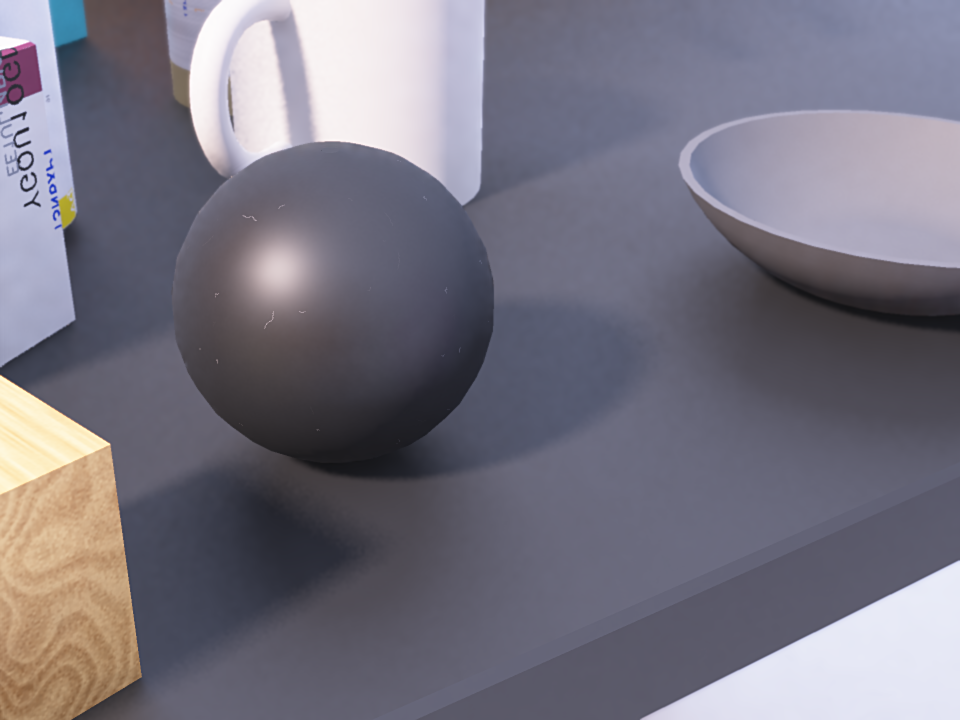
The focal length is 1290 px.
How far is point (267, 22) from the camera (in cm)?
37.1
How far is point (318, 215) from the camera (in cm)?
24.1
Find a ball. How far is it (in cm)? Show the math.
Location: (333, 302)
Opposite edges: (172, 302), (493, 302)
Size in the image = 493 − 172 = 321 px
Physical size ≈ 6.4 cm
Depth = focal length × physical size / size in the image = 1290 × 6.4 / 321 = 25.7 cm
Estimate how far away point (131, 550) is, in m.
0.249
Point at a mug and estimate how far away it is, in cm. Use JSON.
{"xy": [344, 81], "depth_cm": 37.2}
